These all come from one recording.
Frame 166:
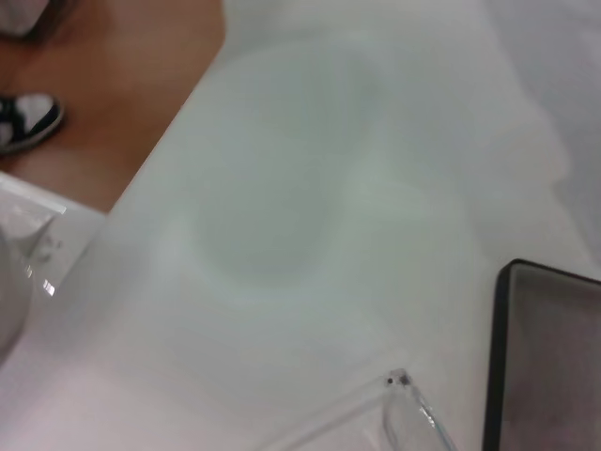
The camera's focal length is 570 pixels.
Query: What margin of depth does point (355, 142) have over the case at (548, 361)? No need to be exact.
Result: 0.06 m farther.
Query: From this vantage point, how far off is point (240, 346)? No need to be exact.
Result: Estimated at 0.30 m.
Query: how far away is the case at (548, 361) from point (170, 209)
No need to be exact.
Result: They're about 0.23 m apart.
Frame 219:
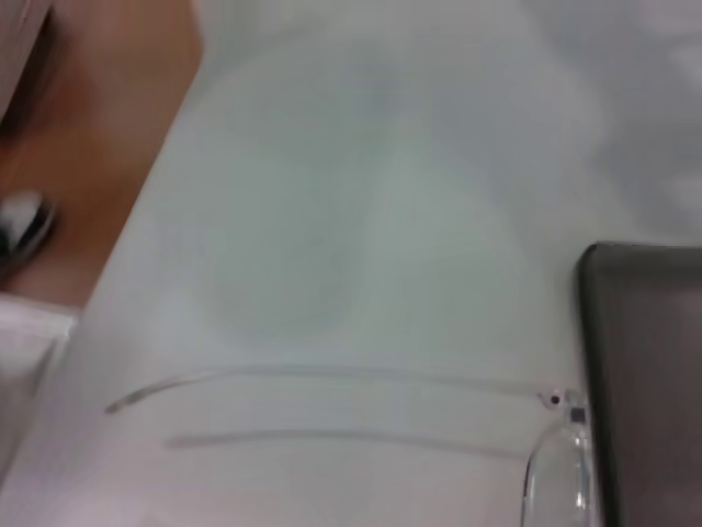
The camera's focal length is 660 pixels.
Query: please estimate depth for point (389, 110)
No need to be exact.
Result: Depth: 0.33 m.
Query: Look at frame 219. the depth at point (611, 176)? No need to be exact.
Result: Somewhere near 0.32 m.
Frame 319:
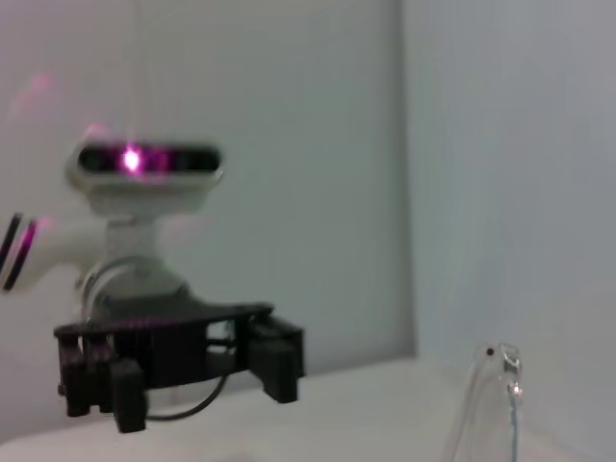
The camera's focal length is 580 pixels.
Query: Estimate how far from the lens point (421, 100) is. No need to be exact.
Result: Estimated at 0.82 m.
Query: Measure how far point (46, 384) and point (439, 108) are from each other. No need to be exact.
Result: I get 0.63 m.
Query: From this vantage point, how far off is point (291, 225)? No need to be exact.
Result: Roughly 0.83 m from the viewpoint.
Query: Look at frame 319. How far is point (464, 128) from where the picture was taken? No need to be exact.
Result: Somewhere near 0.75 m.
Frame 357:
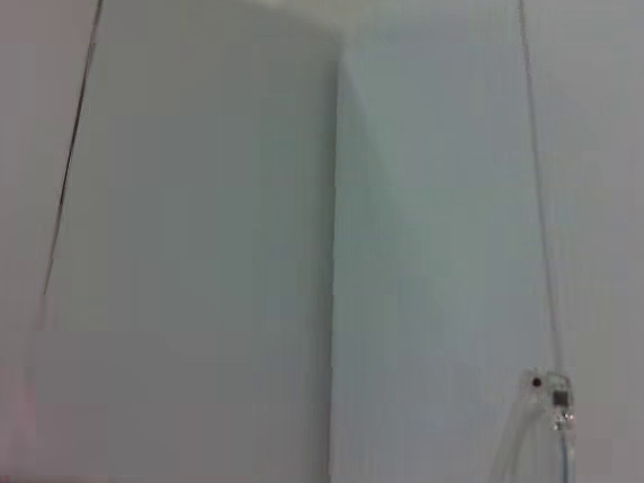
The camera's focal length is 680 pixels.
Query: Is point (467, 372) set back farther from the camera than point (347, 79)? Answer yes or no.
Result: No.
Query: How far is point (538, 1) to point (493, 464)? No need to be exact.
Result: Somewhere around 0.47 m.
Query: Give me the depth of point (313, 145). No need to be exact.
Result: Roughly 0.98 m.
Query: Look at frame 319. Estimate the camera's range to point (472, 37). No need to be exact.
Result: Close to 0.72 m.
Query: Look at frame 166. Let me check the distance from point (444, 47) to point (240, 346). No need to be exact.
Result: Just about 0.26 m.
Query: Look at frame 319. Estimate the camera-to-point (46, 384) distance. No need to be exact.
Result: Roughly 0.76 m from the viewpoint.
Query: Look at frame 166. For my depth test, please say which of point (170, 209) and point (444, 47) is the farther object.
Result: Point (444, 47), by depth.
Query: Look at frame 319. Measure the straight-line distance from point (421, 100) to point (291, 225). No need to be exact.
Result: 0.25 m
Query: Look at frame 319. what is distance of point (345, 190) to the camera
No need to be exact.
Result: Close to 0.85 m.
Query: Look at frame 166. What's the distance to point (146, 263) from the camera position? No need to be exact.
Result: Close to 0.31 m.
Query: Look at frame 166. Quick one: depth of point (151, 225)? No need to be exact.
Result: Close to 0.32 m.
